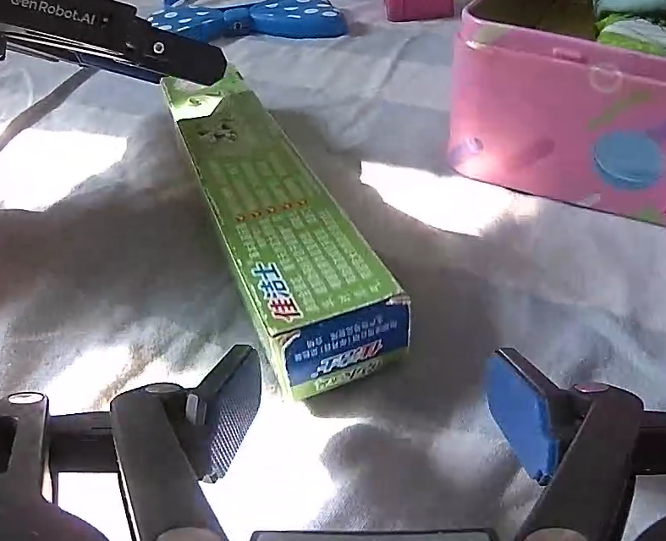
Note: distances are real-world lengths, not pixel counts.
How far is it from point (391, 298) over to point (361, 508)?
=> 5.6 cm.
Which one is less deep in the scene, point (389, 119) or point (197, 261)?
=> Point (197, 261).
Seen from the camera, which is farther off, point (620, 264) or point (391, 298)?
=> Point (620, 264).
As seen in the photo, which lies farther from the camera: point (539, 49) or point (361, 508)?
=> Point (539, 49).
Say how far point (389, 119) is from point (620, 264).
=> 14.3 cm.
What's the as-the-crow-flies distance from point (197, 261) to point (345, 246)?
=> 9.1 cm.
